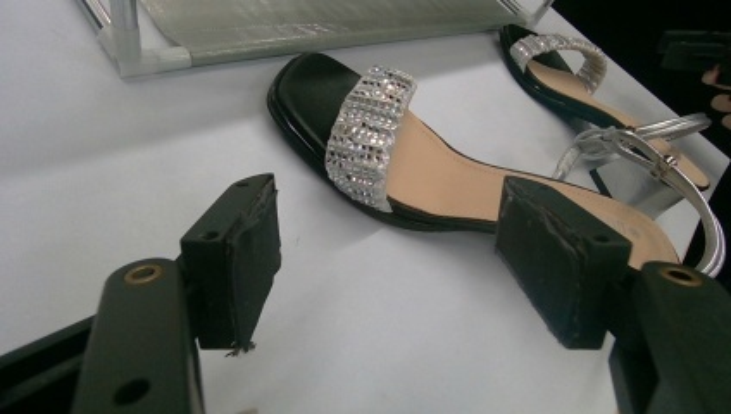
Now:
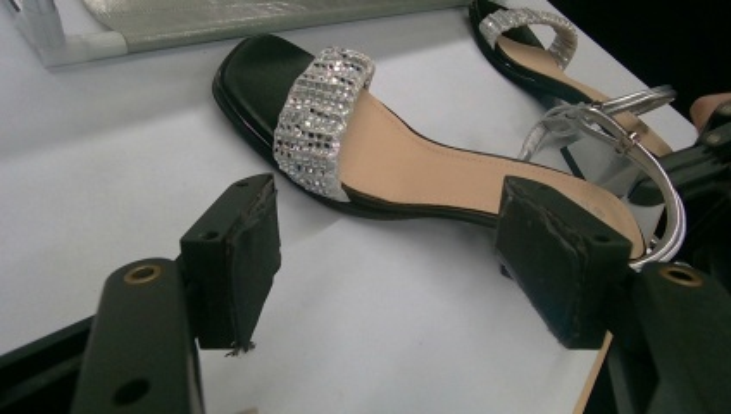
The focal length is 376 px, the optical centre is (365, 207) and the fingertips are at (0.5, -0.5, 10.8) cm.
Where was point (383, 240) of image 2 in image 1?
[421, 251]
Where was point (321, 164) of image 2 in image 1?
[370, 175]
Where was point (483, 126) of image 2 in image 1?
[515, 146]
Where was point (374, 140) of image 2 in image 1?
[415, 155]
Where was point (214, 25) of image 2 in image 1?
[268, 42]
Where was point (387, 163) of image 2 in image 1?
[427, 177]
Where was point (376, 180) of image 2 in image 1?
[418, 192]
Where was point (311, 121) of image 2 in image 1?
[362, 134]
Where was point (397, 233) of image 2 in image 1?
[435, 245]
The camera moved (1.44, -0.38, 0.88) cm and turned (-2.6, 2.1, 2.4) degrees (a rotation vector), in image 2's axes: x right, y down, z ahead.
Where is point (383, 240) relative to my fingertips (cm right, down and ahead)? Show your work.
Match in image 1: (421, 251)
Lens distortion: small
Without the rotation = (421, 251) rotated by (2.6, -2.1, -2.4) degrees = (408, 232)
Parallax in x = 408 − 383 = 25 px
Pixels from centre = 408 − 365 = 43 px
Depth = (focal length × move right − pixels from centre × move ahead) / parallax = (376 × 1.44 − 43 × 0.88) / 25 = (541.44 − 37.84) / 25 = 503.6 / 25 = 20.1 cm
Right of the camera = (x − centre x) × depth / focal length = (383 − 365) × 20.1 / 376 = 1.0 cm
Down from the camera = (y − centre y) × depth / focal length = (240 − 207) × 20.1 / 376 = 1.8 cm
Offset = (right, down, depth) − fingertips = (1.0, 1.8, 20.1) − (0.5, -0.5, 10.8) = (0.5, 2.3, 9.3) cm
Would the fingertips close on that exact spot? no
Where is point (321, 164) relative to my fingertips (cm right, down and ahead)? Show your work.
Match in image 1: (370, 175)
Lens distortion: small
Without the rotation = (370, 175) rotated by (2.6, -2.1, -2.4) degrees = (354, 158)
Parallax in x = 354 − 321 = 33 px
Pixels from centre = 354 − 365 = -11 px
Depth = (focal length × move right − pixels from centre × move ahead) / parallax = (376 × 1.44 − (-11) × 0.88) / 33 = (541.44 − (-9.68)) / 33 = 551.12 / 33 = 16.7 cm
Right of the camera = (x − centre x) × depth / focal length = (321 − 365) × 16.7 / 376 = -2.0 cm
Down from the camera = (y − centre y) × depth / focal length = (164 − 207) × 16.7 / 376 = -1.9 cm
Offset = (right, down, depth) − fingertips = (-2.0, -1.9, 16.7) − (0.5, -0.5, 10.8) = (-2.5, -1.4, 5.9) cm
Would the fingertips close on that exact spot? no
